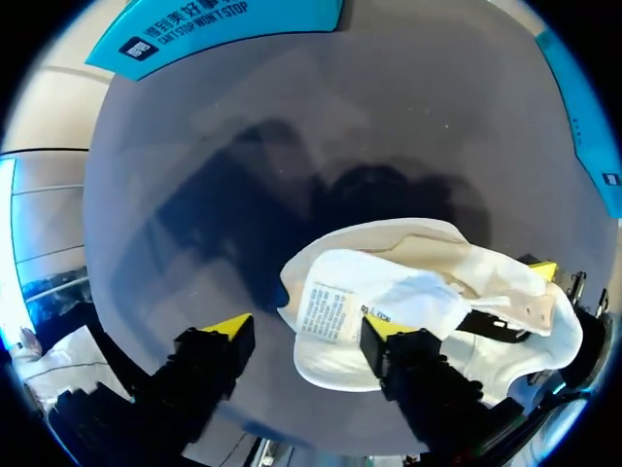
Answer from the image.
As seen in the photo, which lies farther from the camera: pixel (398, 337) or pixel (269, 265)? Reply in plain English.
Pixel (269, 265) is deeper.
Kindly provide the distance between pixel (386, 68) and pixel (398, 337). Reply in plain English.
My estimate is 21.1 cm.
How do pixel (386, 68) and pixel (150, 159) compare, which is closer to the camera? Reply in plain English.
Pixel (386, 68) is closer.
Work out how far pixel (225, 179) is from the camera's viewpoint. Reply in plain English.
Somewhere near 17.9 cm.
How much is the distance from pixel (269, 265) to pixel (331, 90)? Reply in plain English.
It comes to 16.8 cm.
